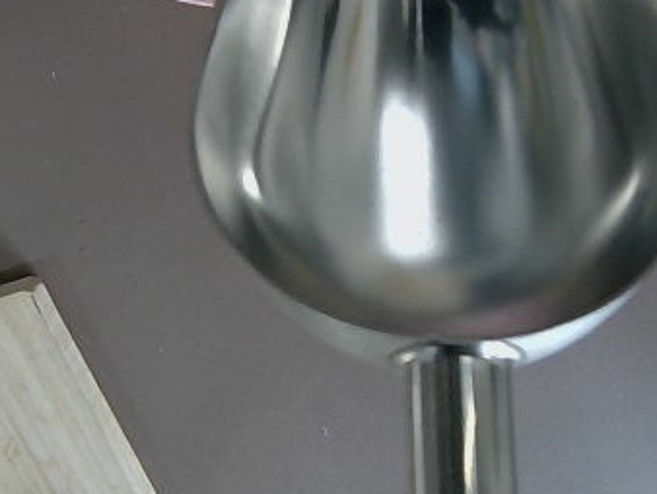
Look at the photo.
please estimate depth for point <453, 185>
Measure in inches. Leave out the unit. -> 4.3
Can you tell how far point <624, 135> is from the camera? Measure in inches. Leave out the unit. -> 4.5
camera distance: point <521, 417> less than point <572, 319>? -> no
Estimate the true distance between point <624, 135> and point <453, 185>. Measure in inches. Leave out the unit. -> 1.0
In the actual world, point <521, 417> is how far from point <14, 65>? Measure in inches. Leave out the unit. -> 11.5
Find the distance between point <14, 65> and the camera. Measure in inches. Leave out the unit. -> 14.8
